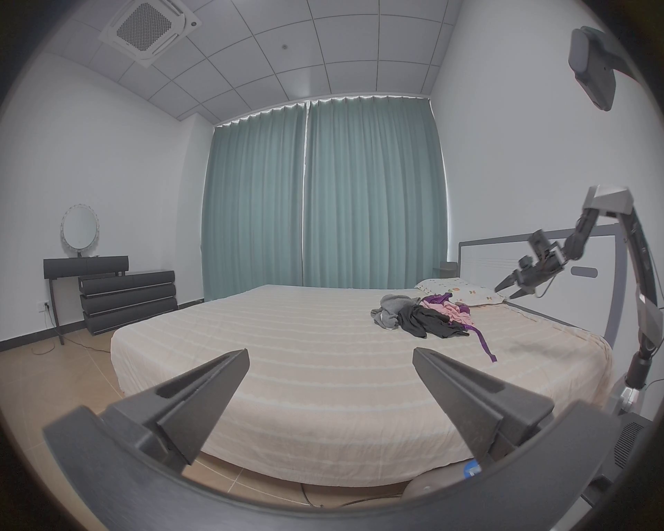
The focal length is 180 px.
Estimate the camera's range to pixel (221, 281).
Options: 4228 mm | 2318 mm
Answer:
2318 mm
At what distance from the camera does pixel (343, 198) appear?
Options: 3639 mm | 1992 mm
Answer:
1992 mm
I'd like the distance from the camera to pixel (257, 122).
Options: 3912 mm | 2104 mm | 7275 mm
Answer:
2104 mm
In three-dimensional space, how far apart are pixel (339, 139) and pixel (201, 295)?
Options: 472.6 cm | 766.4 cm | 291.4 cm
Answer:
291.4 cm
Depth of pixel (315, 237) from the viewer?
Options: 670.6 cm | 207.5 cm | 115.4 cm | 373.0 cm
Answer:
207.5 cm
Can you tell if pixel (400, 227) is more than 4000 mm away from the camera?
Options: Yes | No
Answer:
No
